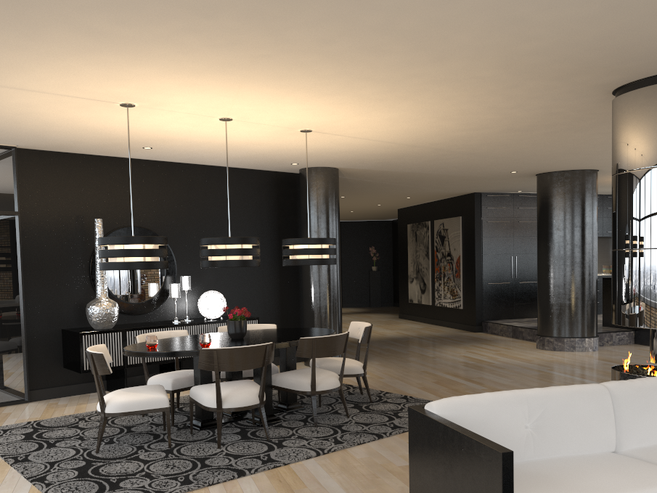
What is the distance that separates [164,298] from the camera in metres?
7.93

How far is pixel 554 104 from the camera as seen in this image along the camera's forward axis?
5.53 meters

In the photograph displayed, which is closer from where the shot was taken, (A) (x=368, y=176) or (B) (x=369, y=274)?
(A) (x=368, y=176)

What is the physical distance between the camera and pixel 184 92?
4.94 meters

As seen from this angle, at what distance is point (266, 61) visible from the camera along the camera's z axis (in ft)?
13.9

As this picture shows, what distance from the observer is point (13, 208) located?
22.7ft

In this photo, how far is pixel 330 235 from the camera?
8811mm

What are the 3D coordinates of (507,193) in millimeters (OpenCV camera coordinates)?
(3541, -1038, 12734)

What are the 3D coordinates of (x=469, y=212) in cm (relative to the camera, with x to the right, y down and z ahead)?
(278, -67, 1271)

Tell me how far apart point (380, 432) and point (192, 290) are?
150 inches

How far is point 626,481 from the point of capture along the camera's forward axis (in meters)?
2.54

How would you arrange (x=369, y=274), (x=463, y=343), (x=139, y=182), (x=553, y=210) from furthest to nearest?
(x=369, y=274) > (x=463, y=343) > (x=553, y=210) > (x=139, y=182)

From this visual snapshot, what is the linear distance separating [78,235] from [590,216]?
23.5 feet

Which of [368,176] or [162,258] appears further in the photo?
[368,176]

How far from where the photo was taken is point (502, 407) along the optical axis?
291 cm

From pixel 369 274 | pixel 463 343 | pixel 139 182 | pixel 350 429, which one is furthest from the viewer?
pixel 369 274

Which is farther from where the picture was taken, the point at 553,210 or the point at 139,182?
the point at 553,210

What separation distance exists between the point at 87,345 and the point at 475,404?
5.04 m

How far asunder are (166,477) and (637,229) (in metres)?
3.85

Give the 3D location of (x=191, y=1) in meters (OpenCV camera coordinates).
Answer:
(-0.67, -1.20, 3.27)

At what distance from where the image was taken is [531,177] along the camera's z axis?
10.4m

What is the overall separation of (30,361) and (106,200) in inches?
78.8

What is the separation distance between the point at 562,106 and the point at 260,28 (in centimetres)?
310
